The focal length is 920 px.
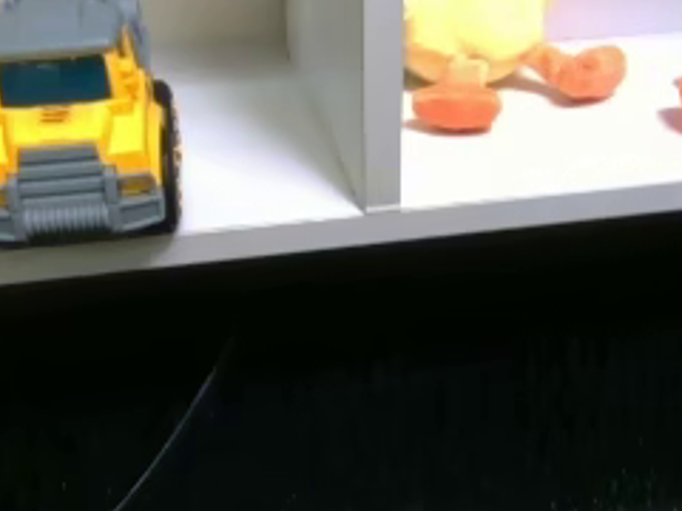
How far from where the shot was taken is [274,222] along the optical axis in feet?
0.975

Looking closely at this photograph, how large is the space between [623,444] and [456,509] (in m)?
0.073

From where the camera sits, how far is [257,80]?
1.342 feet

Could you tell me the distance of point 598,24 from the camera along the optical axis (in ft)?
1.480

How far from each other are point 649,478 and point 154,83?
222mm

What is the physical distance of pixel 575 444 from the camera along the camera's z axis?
34.5cm

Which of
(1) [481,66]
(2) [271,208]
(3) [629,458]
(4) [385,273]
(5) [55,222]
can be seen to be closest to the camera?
(5) [55,222]

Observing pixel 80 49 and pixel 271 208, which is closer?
pixel 80 49

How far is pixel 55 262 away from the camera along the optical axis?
0.944 ft

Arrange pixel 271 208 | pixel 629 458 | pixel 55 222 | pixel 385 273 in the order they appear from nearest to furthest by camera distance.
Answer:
pixel 55 222 < pixel 271 208 < pixel 629 458 < pixel 385 273

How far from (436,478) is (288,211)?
11.2 centimetres

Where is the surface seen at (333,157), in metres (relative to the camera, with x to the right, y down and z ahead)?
(-0.003, -0.035, 0.340)

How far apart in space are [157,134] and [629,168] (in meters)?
0.164

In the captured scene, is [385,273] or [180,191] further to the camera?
[385,273]

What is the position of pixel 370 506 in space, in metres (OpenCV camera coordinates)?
(0.010, 0.088, 0.319)

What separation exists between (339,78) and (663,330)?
0.189 meters

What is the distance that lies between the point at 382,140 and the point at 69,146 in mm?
99

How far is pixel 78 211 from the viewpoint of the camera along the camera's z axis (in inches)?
10.13

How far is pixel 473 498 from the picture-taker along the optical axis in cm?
32.2

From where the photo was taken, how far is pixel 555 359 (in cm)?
39.2

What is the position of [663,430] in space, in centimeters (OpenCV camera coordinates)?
(12.3, 6.7, 35.1)

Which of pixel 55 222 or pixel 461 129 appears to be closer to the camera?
pixel 55 222

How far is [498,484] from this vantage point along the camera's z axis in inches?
12.91
